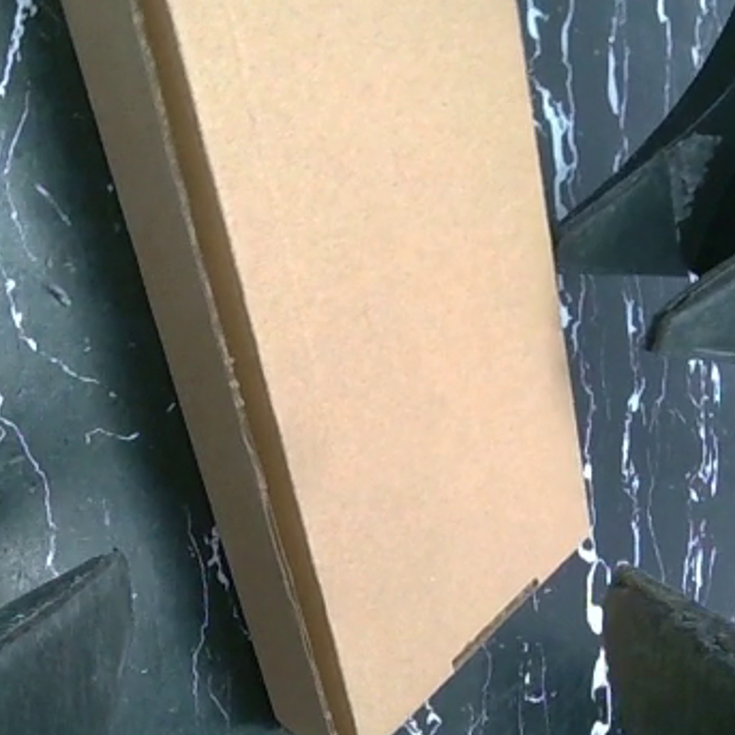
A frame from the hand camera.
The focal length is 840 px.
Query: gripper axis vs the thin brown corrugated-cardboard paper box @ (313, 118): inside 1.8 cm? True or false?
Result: false
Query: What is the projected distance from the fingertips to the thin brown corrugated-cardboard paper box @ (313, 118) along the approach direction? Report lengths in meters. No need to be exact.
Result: 0.09 m
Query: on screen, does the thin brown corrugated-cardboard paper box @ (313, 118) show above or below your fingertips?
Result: above
